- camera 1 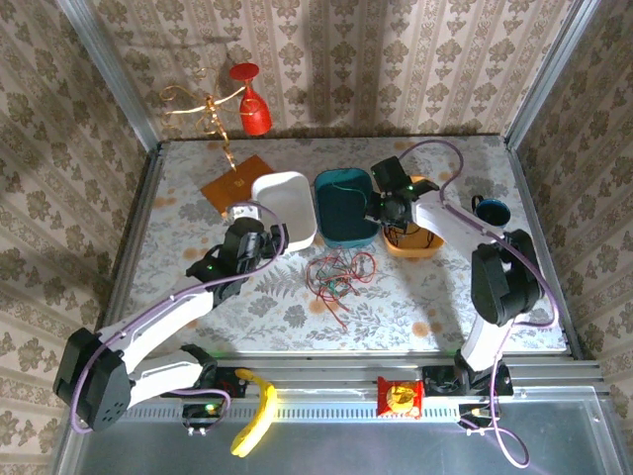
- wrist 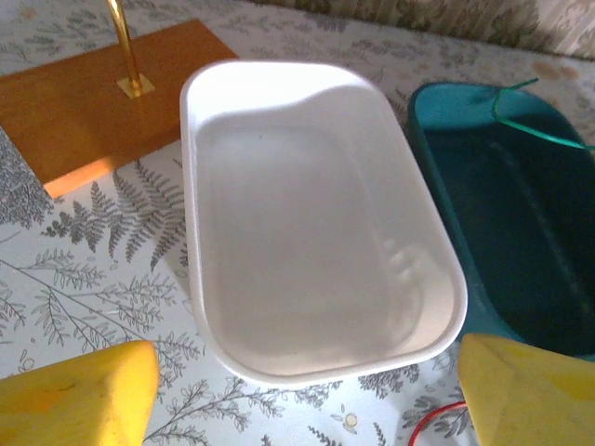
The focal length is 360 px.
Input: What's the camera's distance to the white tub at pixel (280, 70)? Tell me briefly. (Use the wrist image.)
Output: Somewhere near 30.0 centimetres.
